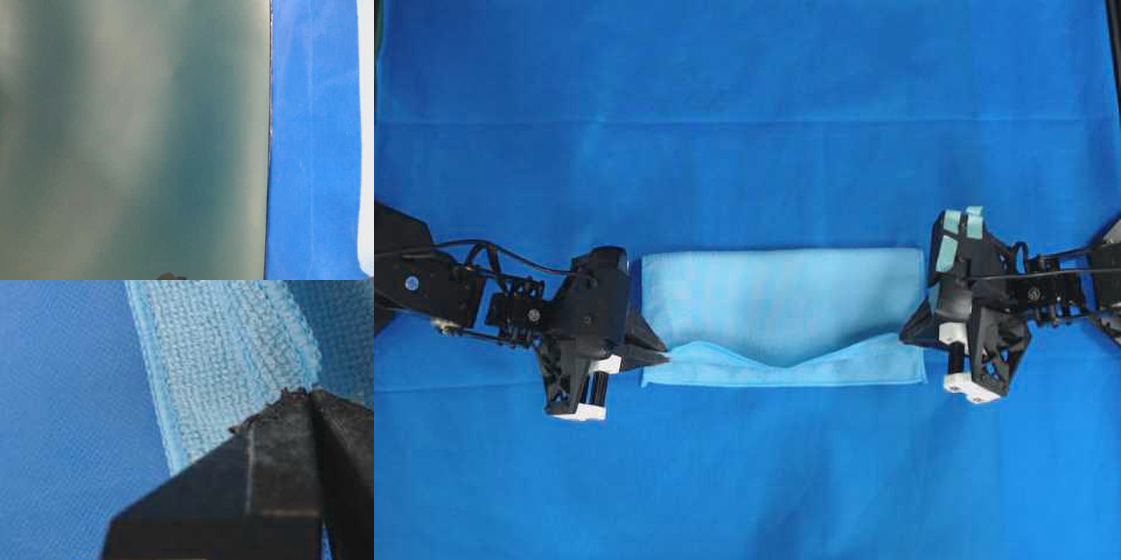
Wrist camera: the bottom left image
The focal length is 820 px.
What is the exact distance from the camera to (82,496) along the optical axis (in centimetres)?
21.7

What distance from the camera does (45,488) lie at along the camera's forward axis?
0.221m

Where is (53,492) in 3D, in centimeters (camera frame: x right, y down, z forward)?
(-3.5, 1.9, 22.1)

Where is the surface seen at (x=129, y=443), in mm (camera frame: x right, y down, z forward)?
(-15, 6, 214)

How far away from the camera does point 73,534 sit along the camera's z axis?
21.8cm

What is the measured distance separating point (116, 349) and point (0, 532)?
0.192 ft

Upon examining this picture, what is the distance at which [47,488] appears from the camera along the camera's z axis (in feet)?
0.726

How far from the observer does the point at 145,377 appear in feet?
0.695

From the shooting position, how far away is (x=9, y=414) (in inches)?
8.88

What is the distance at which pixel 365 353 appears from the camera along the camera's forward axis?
0.189 meters

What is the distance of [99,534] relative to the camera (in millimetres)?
215

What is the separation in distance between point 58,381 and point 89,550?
45 millimetres

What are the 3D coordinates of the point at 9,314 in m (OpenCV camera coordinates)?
(-0.048, -0.029, 0.226)

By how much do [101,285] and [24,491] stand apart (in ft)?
0.192

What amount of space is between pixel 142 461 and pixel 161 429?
0.018m

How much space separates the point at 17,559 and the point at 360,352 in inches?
4.17

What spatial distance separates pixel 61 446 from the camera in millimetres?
220
